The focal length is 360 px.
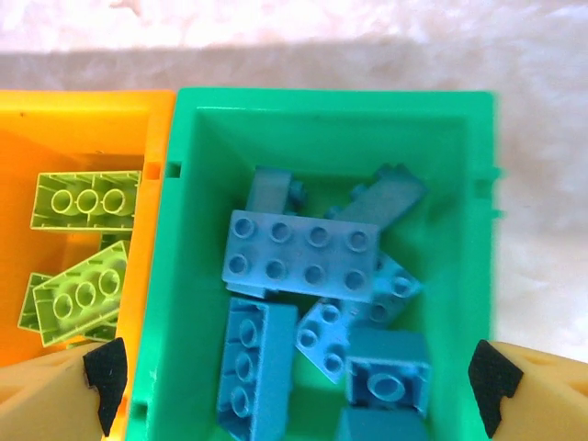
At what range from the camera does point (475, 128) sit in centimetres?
12.3

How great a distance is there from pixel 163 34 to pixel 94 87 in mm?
61

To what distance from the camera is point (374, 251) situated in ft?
0.48

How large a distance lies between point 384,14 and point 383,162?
110 millimetres

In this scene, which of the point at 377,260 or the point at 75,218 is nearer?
the point at 377,260

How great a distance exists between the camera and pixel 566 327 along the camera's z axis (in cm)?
17.6

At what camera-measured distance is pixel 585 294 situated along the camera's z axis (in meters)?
0.18

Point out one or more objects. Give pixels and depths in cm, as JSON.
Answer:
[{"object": "green bin", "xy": [331, 101], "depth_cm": 13.4}]

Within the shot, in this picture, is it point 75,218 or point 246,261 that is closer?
point 246,261

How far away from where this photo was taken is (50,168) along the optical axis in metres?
0.21

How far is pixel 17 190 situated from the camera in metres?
0.20

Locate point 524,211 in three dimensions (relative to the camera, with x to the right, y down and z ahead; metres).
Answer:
(0.120, -0.007, 0.187)

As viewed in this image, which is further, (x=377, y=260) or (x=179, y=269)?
(x=377, y=260)

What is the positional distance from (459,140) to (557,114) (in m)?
0.11

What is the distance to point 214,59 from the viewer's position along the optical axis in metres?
0.23

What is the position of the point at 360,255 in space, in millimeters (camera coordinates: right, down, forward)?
(27, 13, 147)

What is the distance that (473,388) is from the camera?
9.3cm

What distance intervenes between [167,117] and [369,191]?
9.4 centimetres
